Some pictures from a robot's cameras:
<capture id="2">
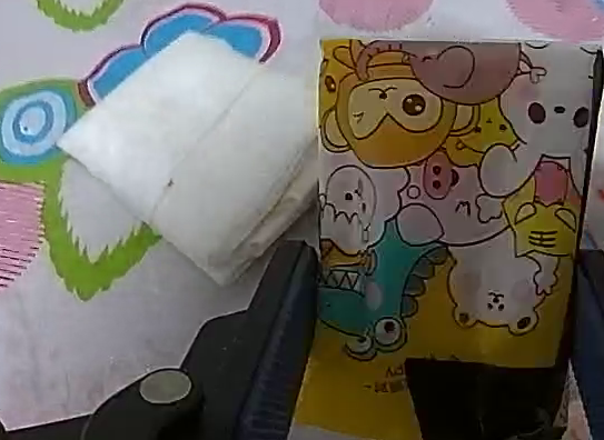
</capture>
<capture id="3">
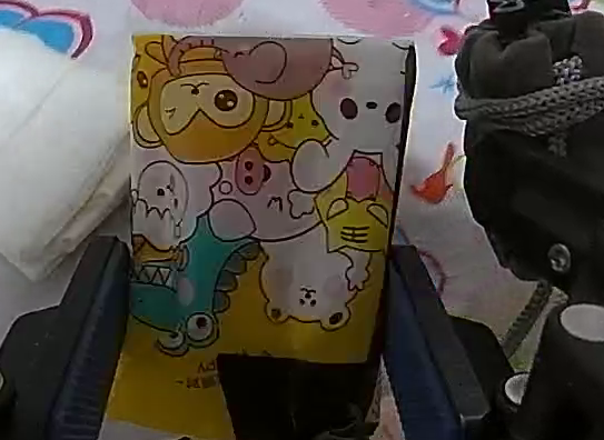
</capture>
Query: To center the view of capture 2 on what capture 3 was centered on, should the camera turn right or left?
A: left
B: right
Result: B: right
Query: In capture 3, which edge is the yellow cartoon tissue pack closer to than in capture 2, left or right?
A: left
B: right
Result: A: left
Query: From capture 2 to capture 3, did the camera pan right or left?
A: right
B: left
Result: A: right
